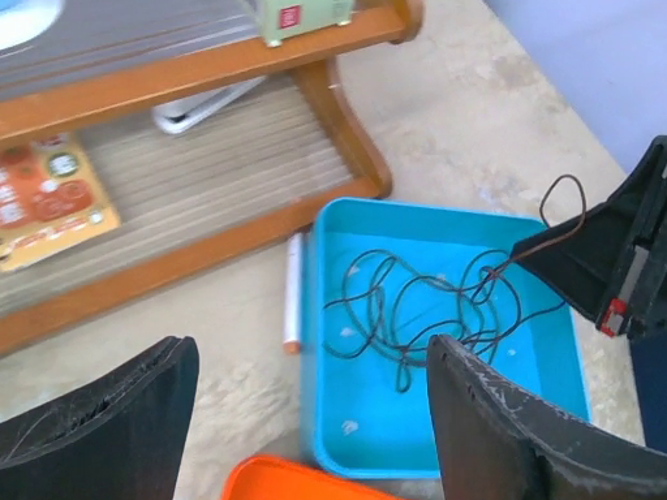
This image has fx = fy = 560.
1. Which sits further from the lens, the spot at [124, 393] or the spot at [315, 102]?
The spot at [315, 102].
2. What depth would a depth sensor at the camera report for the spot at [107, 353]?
Approx. 37.5 cm.
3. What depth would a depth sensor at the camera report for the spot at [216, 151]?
Approx. 45.6 cm.
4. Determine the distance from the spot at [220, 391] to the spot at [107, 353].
Approx. 8.0 cm.
